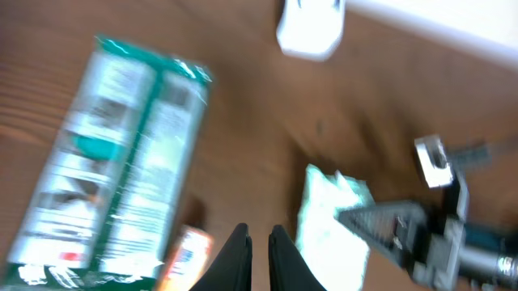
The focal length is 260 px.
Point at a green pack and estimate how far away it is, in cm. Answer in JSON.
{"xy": [89, 245], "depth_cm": 26.5}
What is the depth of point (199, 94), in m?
0.34
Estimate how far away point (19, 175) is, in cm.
27.2
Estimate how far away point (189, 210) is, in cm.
31.4
